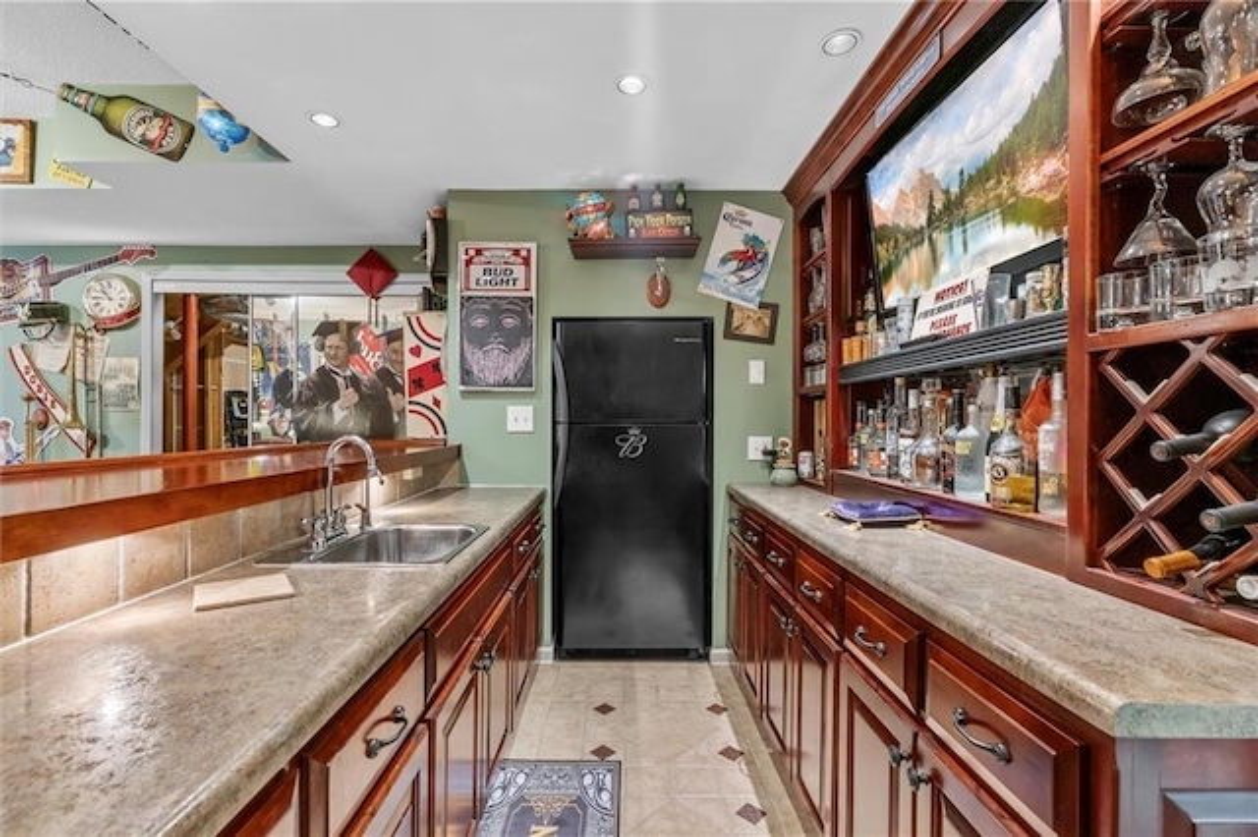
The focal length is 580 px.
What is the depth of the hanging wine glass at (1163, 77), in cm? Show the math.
Endpoints: (1167, 11), (1117, 127)
Real span: about 22.2 cm
Span in pixels = sqrt((1167 - 1117)^2 + (127 - 11)^2) = 126 px
Distance from the camera = focal length * real span / span in pixels = 580 * 22.2 / 126 = 102.2 cm
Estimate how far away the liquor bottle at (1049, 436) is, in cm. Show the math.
Endpoints: (1054, 372), (1054, 517)
Real span: about 31.4 cm
Span in pixels = 517 - 372 = 145 px
Distance from the camera = focal length * real span / span in pixels = 580 * 31.4 / 145 = 125.6 cm
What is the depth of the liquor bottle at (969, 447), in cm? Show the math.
Endpoints: (972, 403), (969, 501)
Real span: about 26.5 cm
Span in pixels = sqrt((972 - 969)^2 + (501 - 403)^2) = 98 px
Distance from the camera = focal length * real span / span in pixels = 580 * 26.5 / 98 = 156.8 cm
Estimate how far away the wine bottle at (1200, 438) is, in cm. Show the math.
Endpoints: (1151, 457), (1251, 413)
Real span: about 16.9 cm
Span in pixels = sqrt((1251 - 1151)^2 + (457 - 413)^2) = 109 px
Distance from the camera = focal length * real span / span in pixels = 580 * 16.9 / 109 = 89.9 cm
